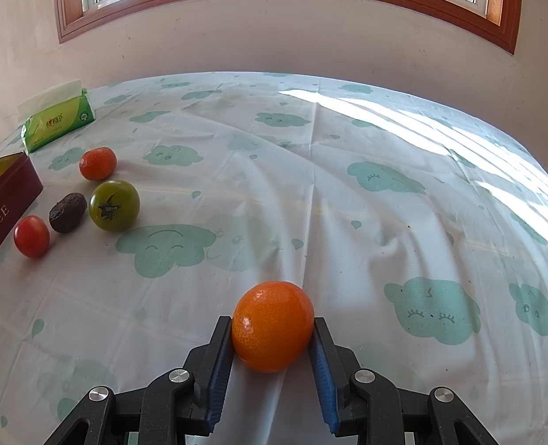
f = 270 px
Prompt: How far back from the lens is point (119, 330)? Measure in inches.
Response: Depth: 4.7 inches.

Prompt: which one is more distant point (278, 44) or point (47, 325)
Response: Looks like point (278, 44).

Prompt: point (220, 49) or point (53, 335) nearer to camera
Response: Point (53, 335).

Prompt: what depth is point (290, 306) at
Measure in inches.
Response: About 4.0 inches from the camera.

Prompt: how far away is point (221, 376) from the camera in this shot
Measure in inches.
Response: I'd say 3.2 inches.

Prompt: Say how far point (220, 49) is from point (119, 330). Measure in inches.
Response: It comes to 31.4 inches.

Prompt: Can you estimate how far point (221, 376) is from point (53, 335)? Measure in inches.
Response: They're about 4.6 inches apart.

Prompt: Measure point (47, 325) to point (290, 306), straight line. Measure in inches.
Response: approx 5.9 inches

